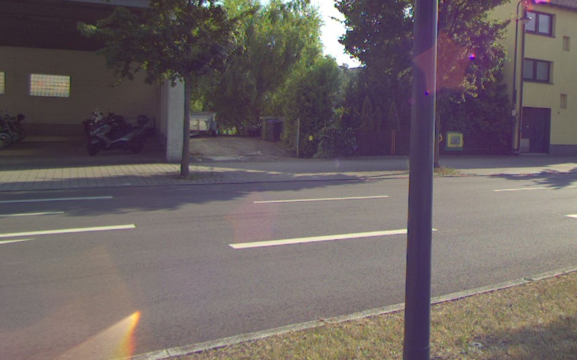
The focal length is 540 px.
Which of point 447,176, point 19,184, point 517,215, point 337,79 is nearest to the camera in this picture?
point 517,215

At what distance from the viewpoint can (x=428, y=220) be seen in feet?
26.7

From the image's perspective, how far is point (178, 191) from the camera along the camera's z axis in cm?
1168

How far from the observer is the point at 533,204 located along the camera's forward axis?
9.67m

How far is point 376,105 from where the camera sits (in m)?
22.0

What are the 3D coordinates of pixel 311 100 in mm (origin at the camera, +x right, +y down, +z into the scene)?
(1017, -3347, 23716)

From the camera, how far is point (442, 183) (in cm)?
1319

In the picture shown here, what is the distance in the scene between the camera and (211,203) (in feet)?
33.0

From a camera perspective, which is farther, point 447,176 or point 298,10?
point 298,10

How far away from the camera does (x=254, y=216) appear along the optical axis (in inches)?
340

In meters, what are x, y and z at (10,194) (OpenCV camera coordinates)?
(-5.20, 0.21, 11.40)

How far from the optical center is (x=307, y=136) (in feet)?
76.2

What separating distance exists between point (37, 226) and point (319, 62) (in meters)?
19.1

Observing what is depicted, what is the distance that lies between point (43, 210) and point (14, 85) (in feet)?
92.3

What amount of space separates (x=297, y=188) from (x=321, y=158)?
7333 millimetres

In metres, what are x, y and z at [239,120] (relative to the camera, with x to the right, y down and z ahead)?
(-2.68, -3.27, 31.26)

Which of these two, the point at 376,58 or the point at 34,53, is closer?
the point at 376,58

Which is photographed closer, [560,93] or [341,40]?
[341,40]

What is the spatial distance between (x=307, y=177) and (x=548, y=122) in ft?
53.2

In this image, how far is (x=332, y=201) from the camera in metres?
10.2

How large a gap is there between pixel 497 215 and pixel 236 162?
10.1m

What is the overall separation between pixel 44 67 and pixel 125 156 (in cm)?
1940

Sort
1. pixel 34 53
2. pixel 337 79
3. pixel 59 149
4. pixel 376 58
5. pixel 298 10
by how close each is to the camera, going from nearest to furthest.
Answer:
pixel 376 58, pixel 59 149, pixel 337 79, pixel 298 10, pixel 34 53
